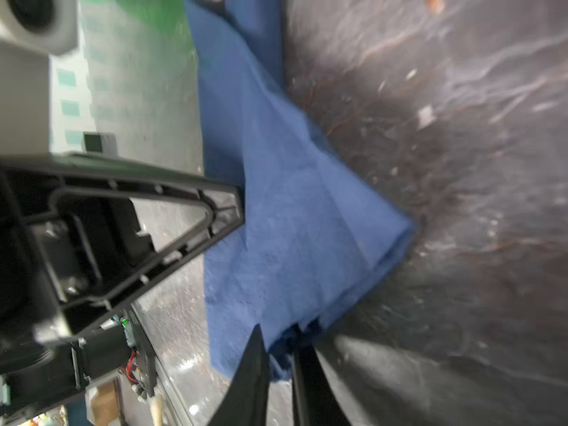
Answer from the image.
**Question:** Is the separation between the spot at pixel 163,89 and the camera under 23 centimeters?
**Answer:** yes

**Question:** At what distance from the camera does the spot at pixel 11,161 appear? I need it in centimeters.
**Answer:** 7.5

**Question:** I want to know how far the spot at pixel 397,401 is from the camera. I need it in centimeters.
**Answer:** 7.6

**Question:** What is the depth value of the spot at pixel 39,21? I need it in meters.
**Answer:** 0.089

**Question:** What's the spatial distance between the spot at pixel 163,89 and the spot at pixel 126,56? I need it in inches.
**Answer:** 4.7

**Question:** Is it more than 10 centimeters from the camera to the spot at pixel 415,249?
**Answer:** no

